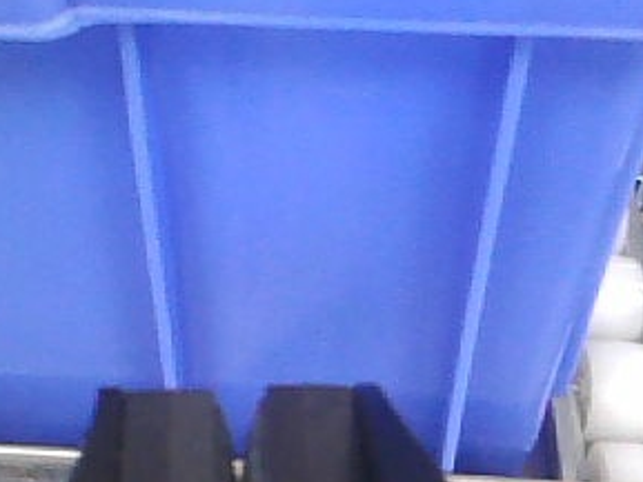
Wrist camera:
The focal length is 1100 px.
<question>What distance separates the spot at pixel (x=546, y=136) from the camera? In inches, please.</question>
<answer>The spot at pixel (x=546, y=136) is at a depth of 8.3 inches.</answer>
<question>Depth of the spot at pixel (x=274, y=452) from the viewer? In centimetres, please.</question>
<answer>The camera is separated from the spot at pixel (x=274, y=452) by 10.0 centimetres.</answer>
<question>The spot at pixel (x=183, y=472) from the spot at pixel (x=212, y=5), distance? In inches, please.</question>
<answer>Between the spot at pixel (x=183, y=472) and the spot at pixel (x=212, y=5), the distance is 3.8 inches.</answer>
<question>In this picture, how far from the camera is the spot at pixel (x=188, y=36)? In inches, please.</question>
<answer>The spot at pixel (x=188, y=36) sits 7.6 inches from the camera.</answer>
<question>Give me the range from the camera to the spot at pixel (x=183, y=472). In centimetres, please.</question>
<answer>The spot at pixel (x=183, y=472) has a depth from the camera of 9.7 centimetres.</answer>
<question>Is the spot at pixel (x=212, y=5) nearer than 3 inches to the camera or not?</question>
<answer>No.</answer>
